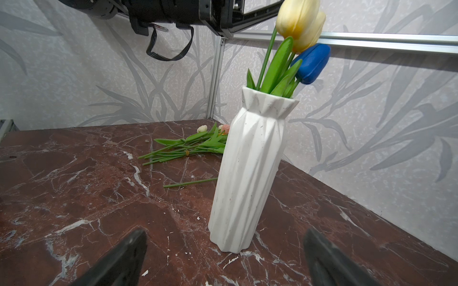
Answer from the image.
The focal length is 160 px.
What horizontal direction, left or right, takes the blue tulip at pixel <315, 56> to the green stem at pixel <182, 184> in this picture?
left
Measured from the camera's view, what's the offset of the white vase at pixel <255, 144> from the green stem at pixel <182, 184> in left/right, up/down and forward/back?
13.6 centimetres right / 8.9 centimetres up / 19.1 centimetres back
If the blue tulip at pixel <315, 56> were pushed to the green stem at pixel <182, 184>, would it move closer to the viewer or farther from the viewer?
farther
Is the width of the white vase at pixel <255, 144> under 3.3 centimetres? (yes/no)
no
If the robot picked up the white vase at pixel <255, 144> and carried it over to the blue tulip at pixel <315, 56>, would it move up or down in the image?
up
